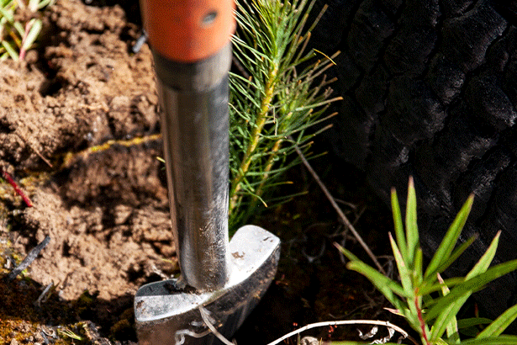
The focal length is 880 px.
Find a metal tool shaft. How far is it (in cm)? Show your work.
Location: (197, 164)
Endpoints: (192, 63), (204, 290)
Span in pixels = sqrt((204 - 192)^2 + (290 - 63)^2) = 227 px
Actual span: about 12.1 cm
Depth = focal length * actual span / span in pixels = 880 * 12.1 / 227 = 46.9 cm
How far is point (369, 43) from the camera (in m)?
0.583
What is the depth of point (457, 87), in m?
0.539
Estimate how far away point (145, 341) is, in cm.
59.1
